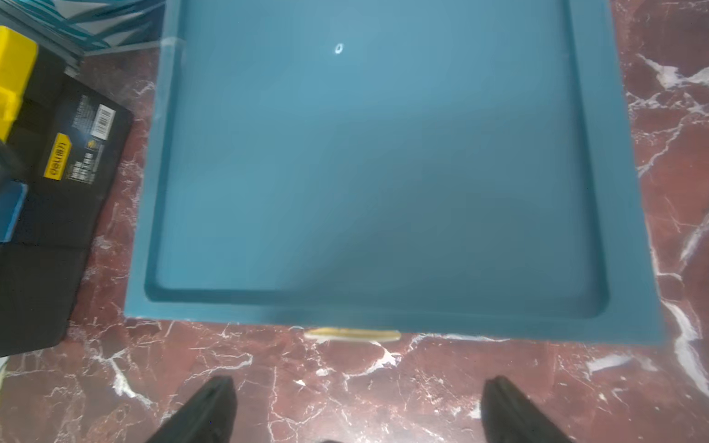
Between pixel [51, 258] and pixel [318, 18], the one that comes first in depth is pixel [318, 18].
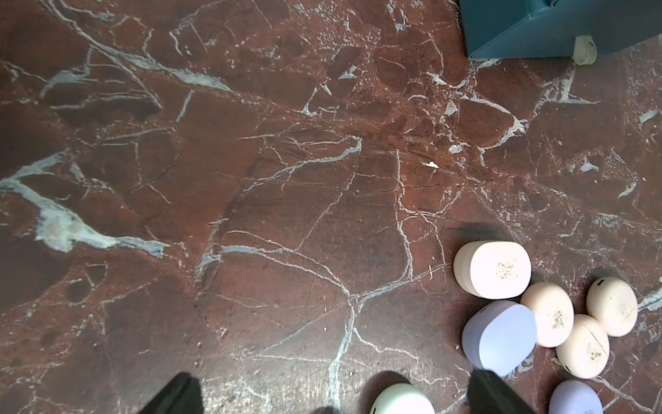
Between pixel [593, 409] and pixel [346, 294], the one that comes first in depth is pixel [346, 294].
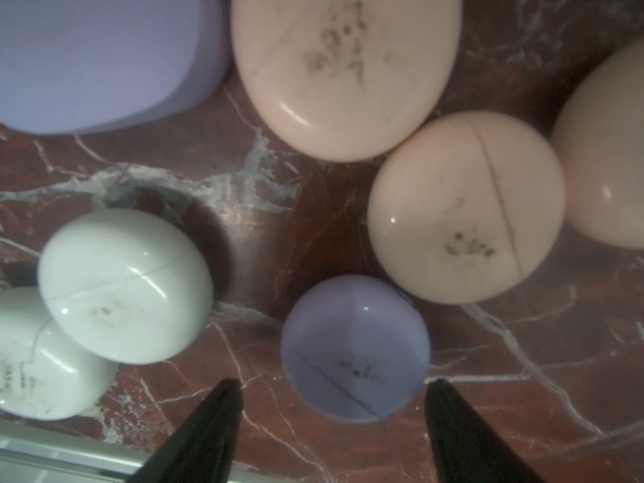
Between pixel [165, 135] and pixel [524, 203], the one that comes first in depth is pixel [524, 203].
